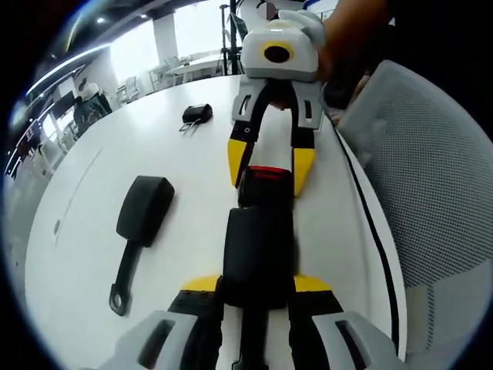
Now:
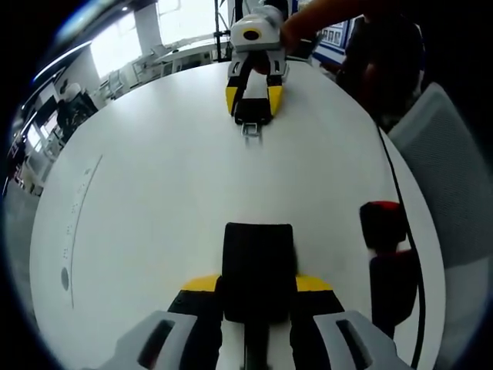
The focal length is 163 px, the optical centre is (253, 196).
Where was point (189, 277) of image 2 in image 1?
[117, 208]
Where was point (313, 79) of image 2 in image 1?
hidden
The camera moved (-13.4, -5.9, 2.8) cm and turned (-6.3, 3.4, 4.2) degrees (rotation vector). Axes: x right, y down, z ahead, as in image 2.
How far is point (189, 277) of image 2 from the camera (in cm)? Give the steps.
In image 1: (117, 208)
Lens distortion: too large to triangulate
Depth by eye ≈ 12.4 cm
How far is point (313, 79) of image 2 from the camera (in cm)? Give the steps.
In image 1: hidden, so can't triangulate
Depth by eye ≈ 32.6 cm
